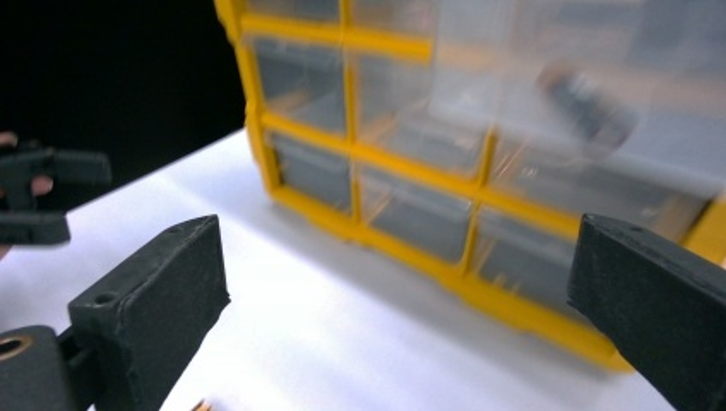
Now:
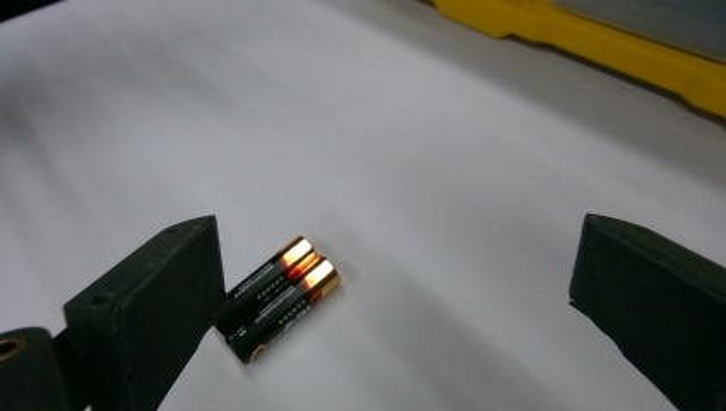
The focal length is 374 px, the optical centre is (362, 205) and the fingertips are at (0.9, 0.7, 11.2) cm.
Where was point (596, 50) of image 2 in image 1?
[393, 256]
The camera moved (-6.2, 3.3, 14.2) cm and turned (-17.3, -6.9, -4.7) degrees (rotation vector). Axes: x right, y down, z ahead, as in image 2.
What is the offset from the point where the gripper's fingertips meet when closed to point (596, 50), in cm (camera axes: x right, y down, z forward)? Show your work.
In image 1: (393, 256)
Lens distortion: small
With the camera's turn undone = (393, 256) rotated by (17.3, 6.9, 4.7) degrees = (440, 146)
Shift in x = 440 - 596 = -156 px
Pixels from centre = 440 - 362 = 78 px
Depth = (focal length * move right - pixels from centre * move ahead) / shift = (374 * (-6.2) - 78 * 14.2) / (-156) = (-2318.8 - 1107.6) / (-156) = -3426.4 / (-156) = 22.0 cm
Right of the camera: about 14.0 cm
Down from the camera: about -9.2 cm
Offset = (right, down, depth) - fingertips = (14.0, -9.2, 22.0) - (0.9, 0.7, 11.2) = (13.1, -9.9, 10.8) cm
Would closing now pinch that exact spot? no
